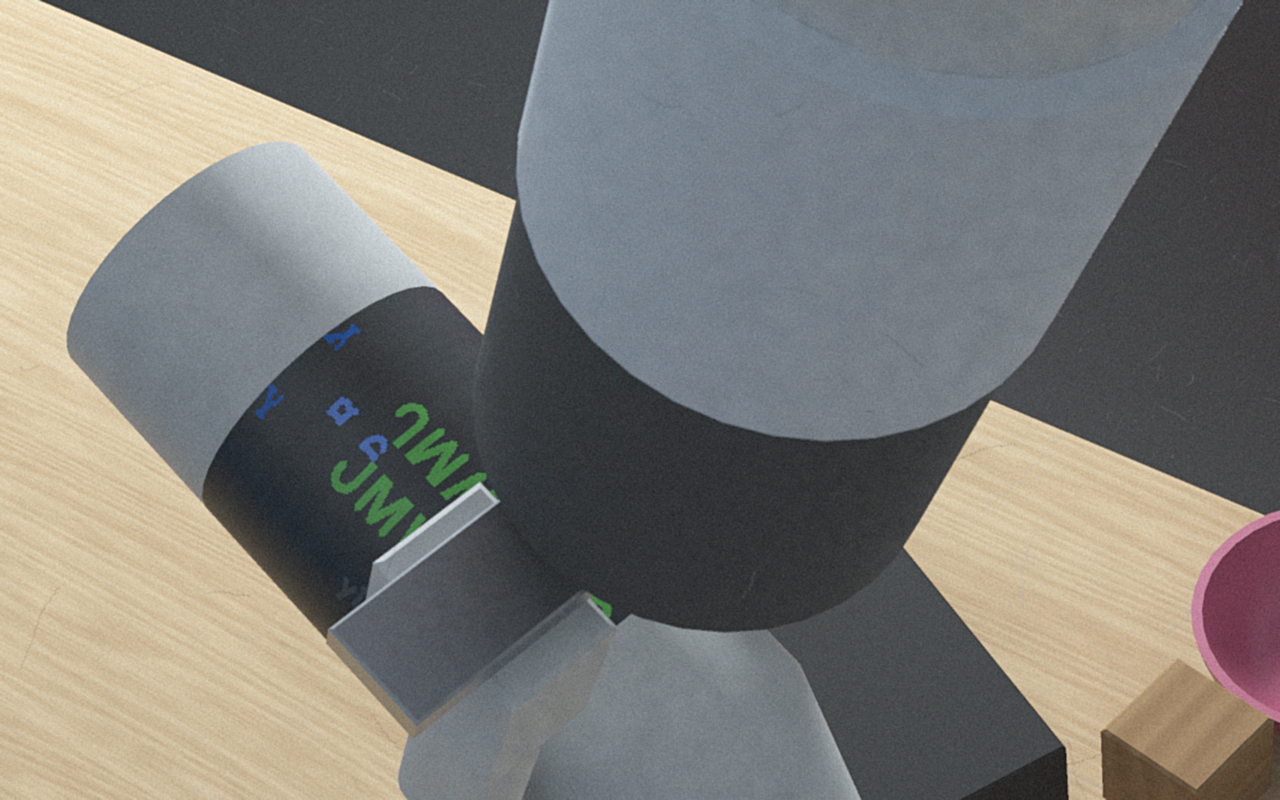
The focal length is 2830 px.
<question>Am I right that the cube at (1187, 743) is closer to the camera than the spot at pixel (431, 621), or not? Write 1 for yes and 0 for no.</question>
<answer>0</answer>
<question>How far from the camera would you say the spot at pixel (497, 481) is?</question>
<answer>40.6 centimetres</answer>
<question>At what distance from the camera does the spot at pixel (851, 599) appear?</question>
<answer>81.8 centimetres</answer>
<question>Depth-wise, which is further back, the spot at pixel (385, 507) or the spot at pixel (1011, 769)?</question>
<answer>the spot at pixel (1011, 769)</answer>
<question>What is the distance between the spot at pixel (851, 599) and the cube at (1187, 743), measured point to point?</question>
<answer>10.9 centimetres</answer>
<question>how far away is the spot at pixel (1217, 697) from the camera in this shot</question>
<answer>76.9 centimetres</answer>
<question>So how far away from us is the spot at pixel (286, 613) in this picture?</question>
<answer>88.0 centimetres</answer>
